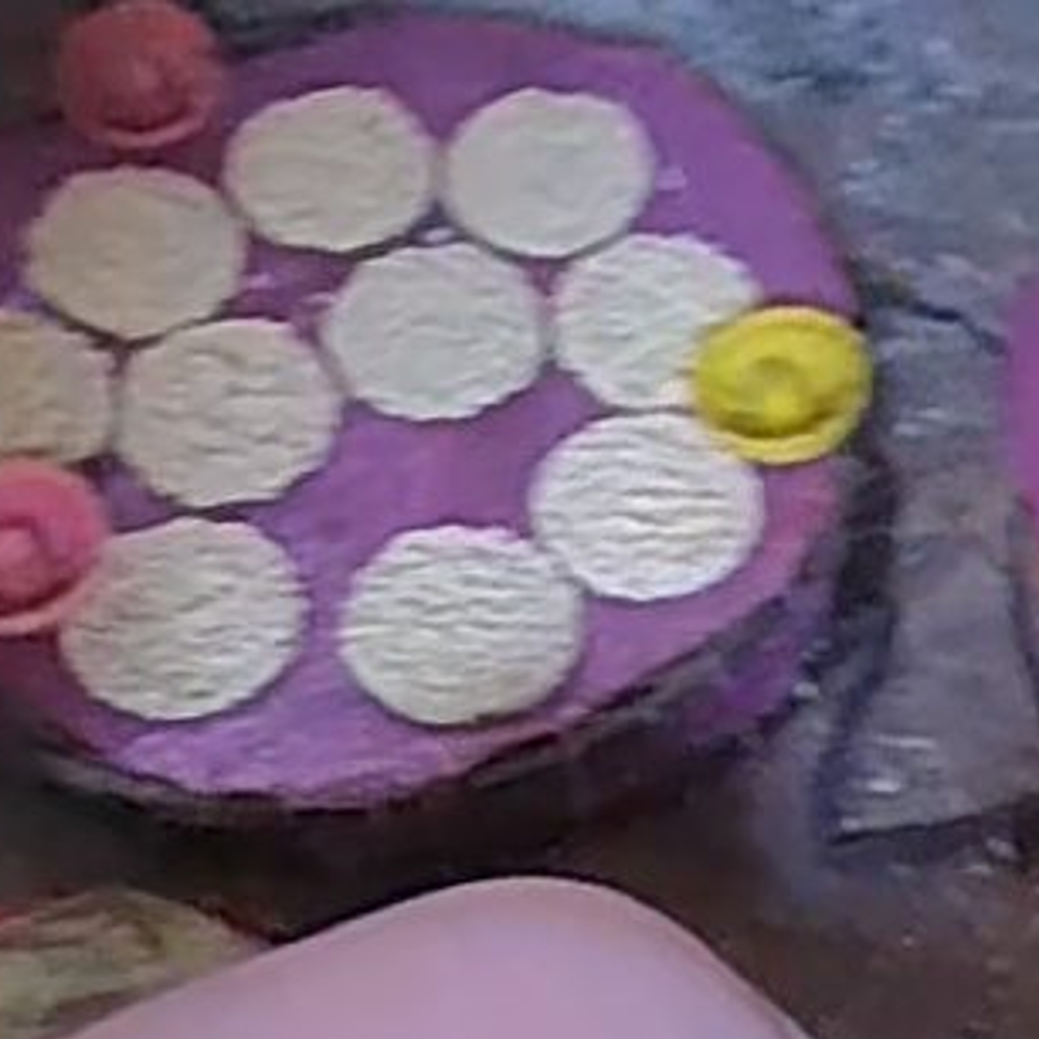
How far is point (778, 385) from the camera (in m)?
0.697
